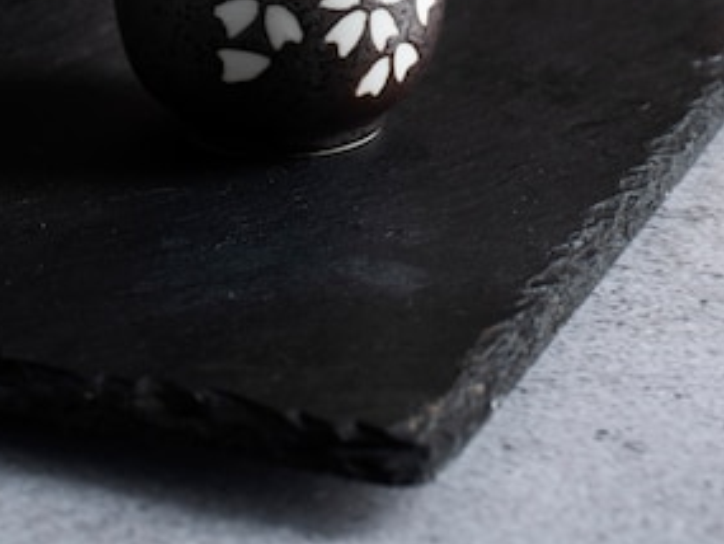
Operator: The cup base seen at x=283, y=148 closer than 9 in to the lens?
[A] Yes
[B] No
Robot: [B]
Operator: Could you work out the distance between the point at x=379, y=161 and the cup base seen at x=283, y=148?
Robot: 0.6 in.
Operator: For this image, determine the depth of the point at x=379, y=161.
[A] 18.0 in
[B] 10.5 in
Robot: [A]
Operator: What is the distance between the point at x=389, y=181 and the point at x=303, y=319, measured point to point?
[A] 1.9 in
[B] 1.0 in
Robot: [A]
